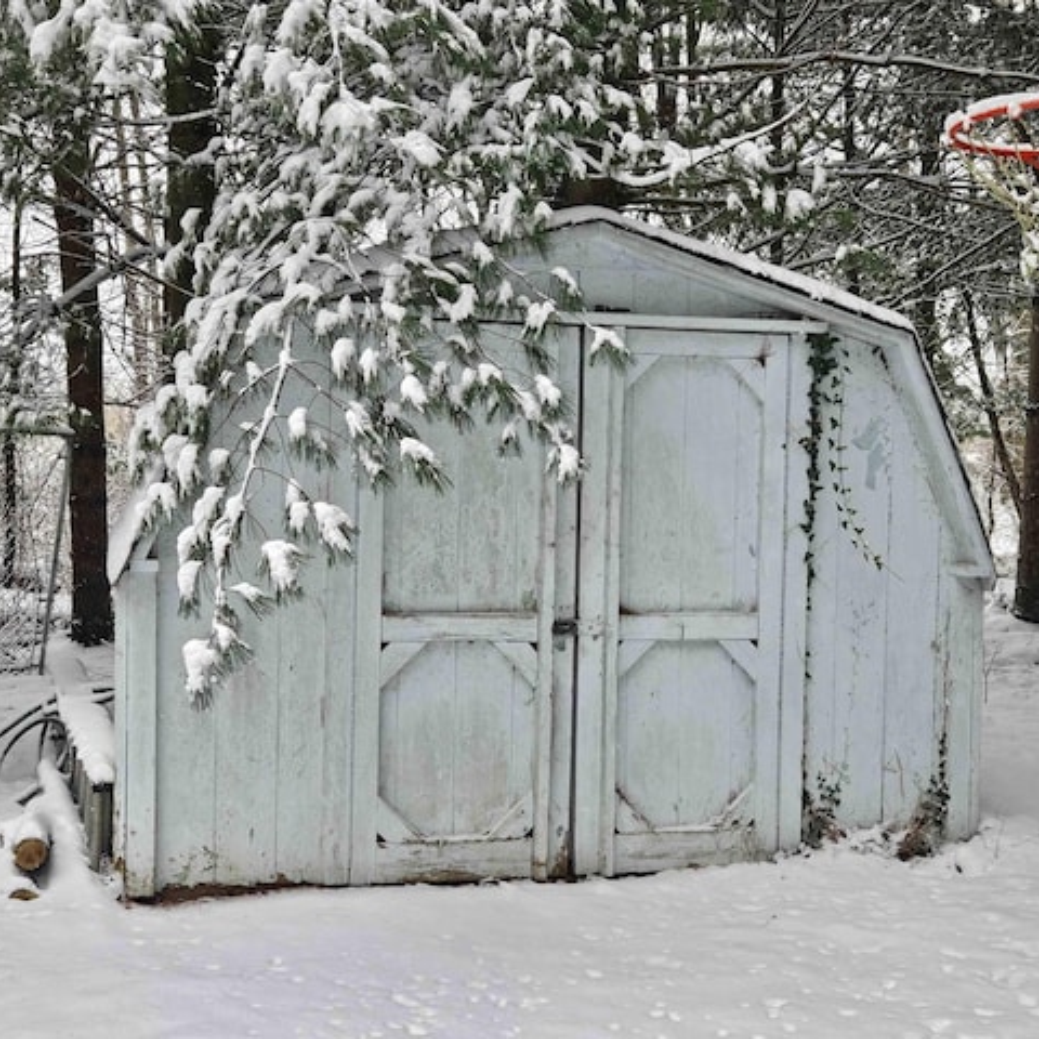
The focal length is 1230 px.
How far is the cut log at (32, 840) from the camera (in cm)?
510.5
